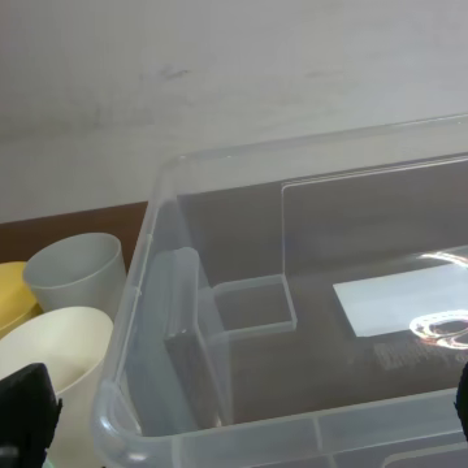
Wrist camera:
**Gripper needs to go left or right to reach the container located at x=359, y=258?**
right

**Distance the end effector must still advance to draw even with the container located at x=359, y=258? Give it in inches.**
11.2

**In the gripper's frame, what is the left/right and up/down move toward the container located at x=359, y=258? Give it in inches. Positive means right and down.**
3.7, 5.0

